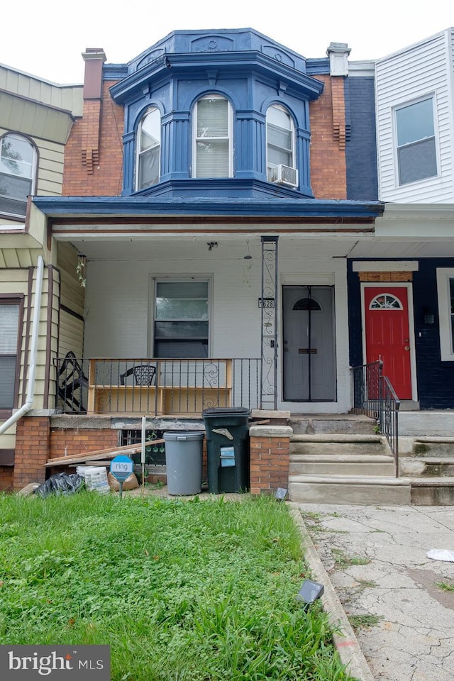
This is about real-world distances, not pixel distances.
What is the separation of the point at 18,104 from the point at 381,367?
823 centimetres

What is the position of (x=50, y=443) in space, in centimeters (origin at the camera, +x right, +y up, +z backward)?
(-259, -152, -715)

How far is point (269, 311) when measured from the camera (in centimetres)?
893

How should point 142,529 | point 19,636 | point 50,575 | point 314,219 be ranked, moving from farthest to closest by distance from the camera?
point 314,219
point 142,529
point 50,575
point 19,636

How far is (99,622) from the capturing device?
2652mm

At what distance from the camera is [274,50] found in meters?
9.95

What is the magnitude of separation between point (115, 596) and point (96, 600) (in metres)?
0.13

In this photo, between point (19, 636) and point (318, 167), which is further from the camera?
point (318, 167)

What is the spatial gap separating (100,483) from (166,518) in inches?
89.0

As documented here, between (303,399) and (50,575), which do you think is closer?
(50,575)

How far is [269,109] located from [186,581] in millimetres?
9125

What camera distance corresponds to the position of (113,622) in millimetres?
2672

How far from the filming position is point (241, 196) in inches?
358

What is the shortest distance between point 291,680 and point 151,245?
7454mm

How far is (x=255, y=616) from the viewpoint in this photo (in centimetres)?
265

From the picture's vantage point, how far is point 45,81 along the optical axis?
9891 mm

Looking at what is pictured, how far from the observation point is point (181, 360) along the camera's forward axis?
7.85m

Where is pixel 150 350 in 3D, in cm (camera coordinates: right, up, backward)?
(-142, -18, -908)

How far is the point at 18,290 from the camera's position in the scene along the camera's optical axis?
24.2ft

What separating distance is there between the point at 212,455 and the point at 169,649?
3.94 metres

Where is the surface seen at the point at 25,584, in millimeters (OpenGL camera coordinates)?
(-1320, -1605, -3195)

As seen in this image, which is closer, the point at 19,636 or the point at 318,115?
the point at 19,636

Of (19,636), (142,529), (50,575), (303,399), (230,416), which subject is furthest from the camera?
(303,399)
